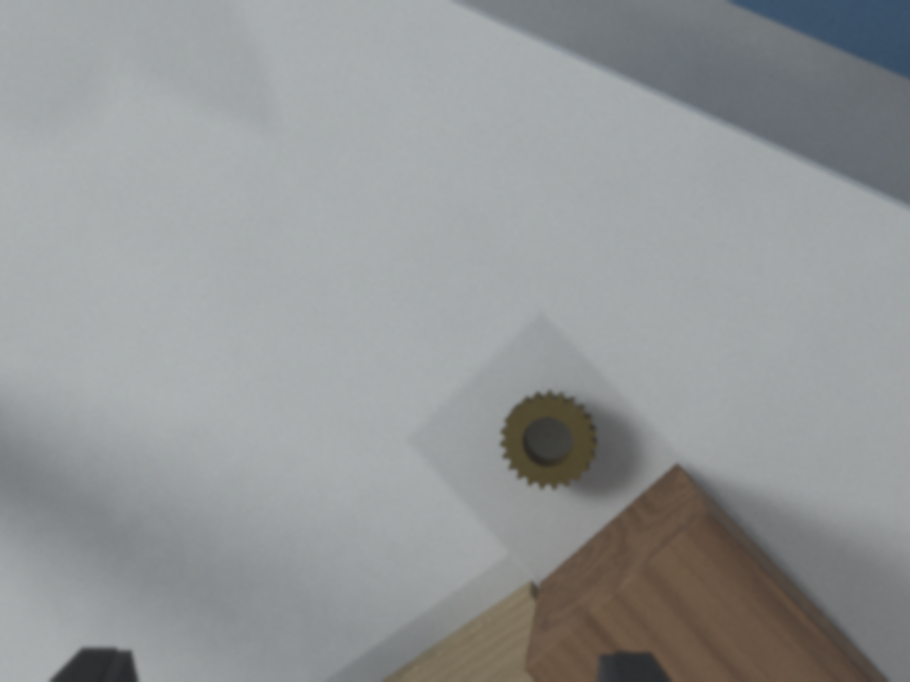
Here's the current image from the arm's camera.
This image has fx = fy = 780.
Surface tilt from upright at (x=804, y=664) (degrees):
90
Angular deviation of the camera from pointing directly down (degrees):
10
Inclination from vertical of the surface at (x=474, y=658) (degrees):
90
